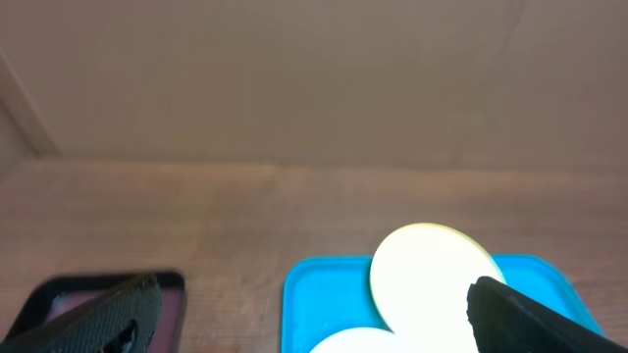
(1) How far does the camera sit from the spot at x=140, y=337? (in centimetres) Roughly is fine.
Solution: approximately 8 centimetres
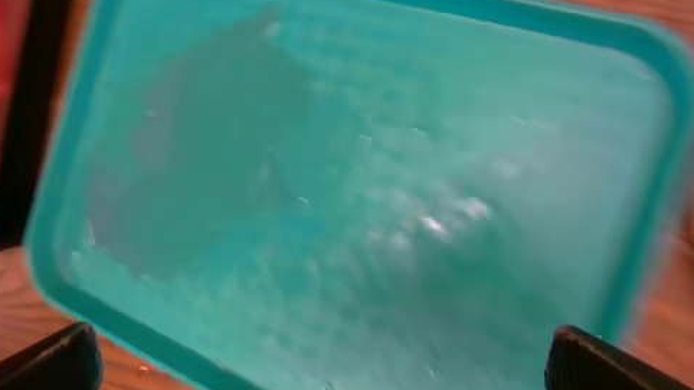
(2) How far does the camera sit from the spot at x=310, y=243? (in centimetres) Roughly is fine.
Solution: approximately 32 centimetres
